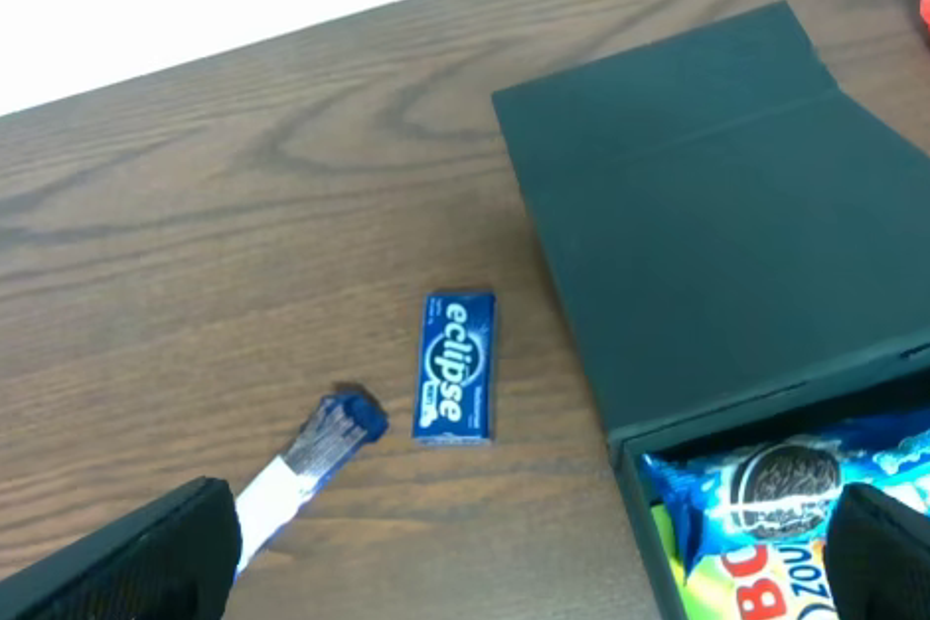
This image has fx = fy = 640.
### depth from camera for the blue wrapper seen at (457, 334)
Along the camera's viewing axis, the blue wrapper seen at (457, 334) is 33.4cm out.

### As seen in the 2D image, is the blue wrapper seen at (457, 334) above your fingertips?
Yes.

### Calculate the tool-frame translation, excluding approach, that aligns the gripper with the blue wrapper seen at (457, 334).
The sideways and vertical offset from the gripper's axis to the blue wrapper seen at (457, 334) is 3.6cm left and 9.6cm down.

